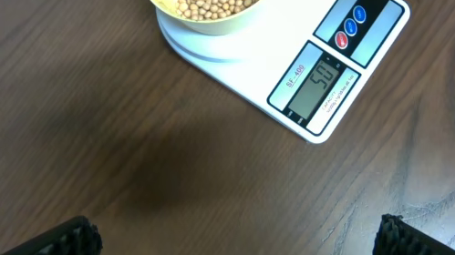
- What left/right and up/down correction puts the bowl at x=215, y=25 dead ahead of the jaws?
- You'd go 0.017 m to the left and 0.047 m up.
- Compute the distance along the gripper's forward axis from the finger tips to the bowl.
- Close to 0.163 m.
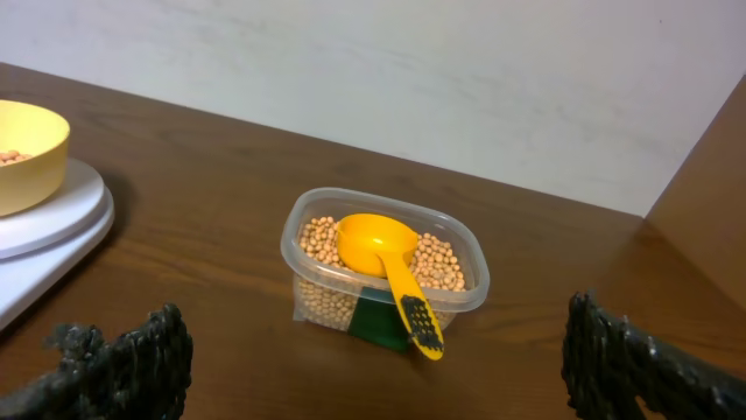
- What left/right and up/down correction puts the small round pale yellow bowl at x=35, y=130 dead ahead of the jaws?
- You'd go 0.271 m to the left and 0.003 m up.
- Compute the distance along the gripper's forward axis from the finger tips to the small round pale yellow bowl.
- Close to 0.227 m.
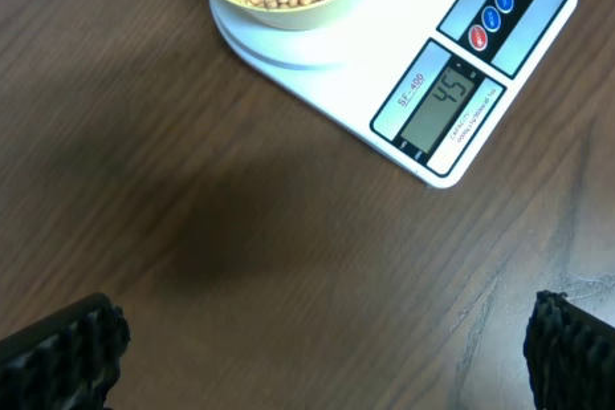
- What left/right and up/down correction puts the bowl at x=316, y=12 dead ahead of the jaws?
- You'd go 0.006 m to the left and 0.049 m up.
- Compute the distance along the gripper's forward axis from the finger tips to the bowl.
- Close to 0.161 m.
